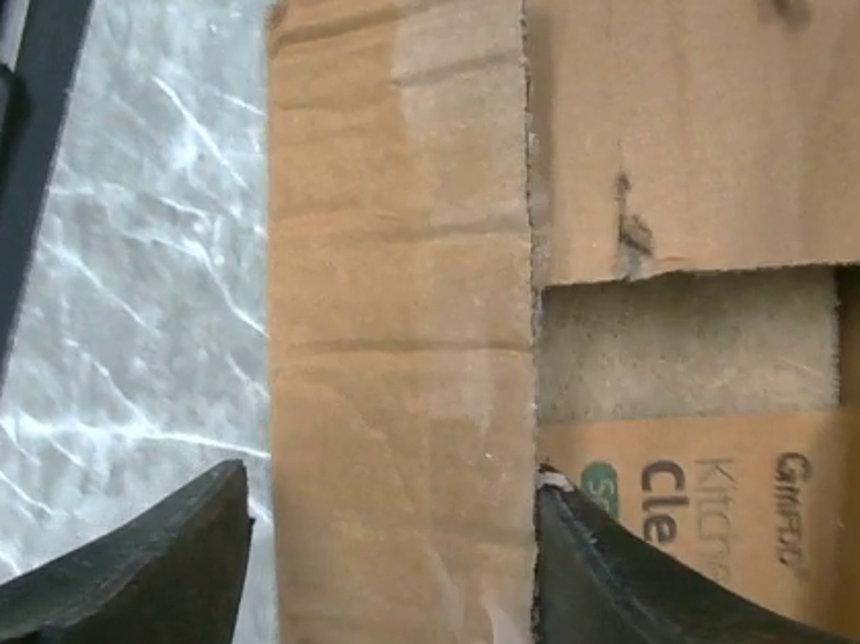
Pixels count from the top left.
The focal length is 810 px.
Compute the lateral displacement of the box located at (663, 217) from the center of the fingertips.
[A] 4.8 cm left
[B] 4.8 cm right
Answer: [B]
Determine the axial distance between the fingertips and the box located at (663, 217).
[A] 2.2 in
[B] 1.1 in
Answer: [B]
